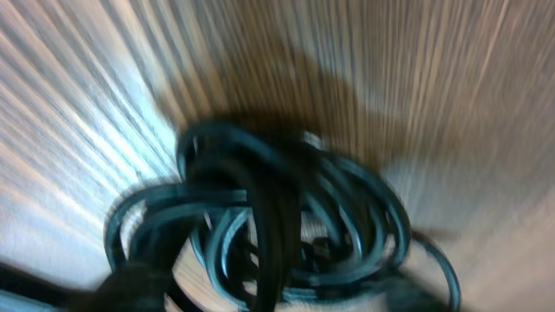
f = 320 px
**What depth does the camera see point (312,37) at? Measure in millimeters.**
86

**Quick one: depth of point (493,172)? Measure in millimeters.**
133

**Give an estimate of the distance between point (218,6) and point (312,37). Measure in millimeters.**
26

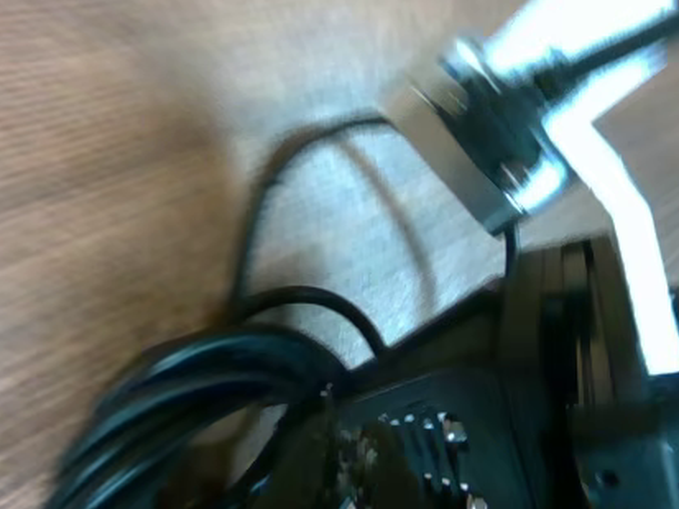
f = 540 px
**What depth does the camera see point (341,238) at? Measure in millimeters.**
201

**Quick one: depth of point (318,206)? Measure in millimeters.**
194

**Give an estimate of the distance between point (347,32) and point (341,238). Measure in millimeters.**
76

